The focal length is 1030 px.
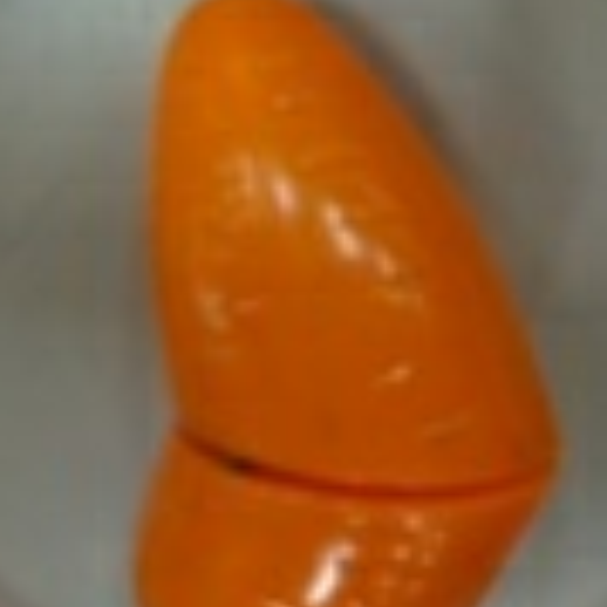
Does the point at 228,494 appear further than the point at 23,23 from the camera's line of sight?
No

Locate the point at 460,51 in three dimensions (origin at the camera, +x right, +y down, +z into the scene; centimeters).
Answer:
(1.6, -2.5, 10.4)

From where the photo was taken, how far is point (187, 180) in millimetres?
89

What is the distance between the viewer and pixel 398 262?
8.4 centimetres

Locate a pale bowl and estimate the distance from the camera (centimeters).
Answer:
[37,132], 11.2 centimeters

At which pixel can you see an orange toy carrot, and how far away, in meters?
(344,371), 0.083 meters

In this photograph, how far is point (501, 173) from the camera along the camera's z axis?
0.354ft

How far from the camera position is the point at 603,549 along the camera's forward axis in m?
0.12

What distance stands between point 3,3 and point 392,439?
61 mm

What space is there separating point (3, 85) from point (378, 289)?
1.98 inches

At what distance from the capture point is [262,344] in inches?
3.34

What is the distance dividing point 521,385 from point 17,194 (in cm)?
5.9

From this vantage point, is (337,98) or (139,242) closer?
(337,98)

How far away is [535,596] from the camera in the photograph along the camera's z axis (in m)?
0.12

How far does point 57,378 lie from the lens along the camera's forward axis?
0.12m

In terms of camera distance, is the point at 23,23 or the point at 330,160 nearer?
the point at 330,160

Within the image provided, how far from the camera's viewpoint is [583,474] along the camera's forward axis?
117 millimetres

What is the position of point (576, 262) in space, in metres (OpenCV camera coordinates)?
(0.029, -0.004, 0.110)
